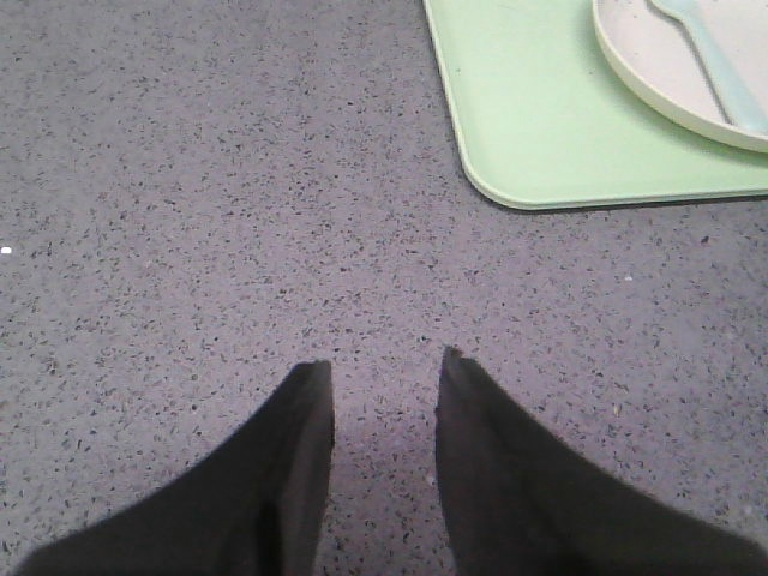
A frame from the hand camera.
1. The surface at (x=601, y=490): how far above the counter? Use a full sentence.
Measured up from the counter, the surface at (x=601, y=490) is at 7.0 inches.
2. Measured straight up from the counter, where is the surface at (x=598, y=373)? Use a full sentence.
Measured up from the counter, the surface at (x=598, y=373) is at 0.0 inches.
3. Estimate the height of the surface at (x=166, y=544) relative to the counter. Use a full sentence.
The surface at (x=166, y=544) is 7.3 inches above the counter.
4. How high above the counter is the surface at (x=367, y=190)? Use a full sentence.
Measured up from the counter, the surface at (x=367, y=190) is at 0.0 inches.
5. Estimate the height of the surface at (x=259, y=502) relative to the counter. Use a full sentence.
Measured up from the counter, the surface at (x=259, y=502) is at 7.0 inches.
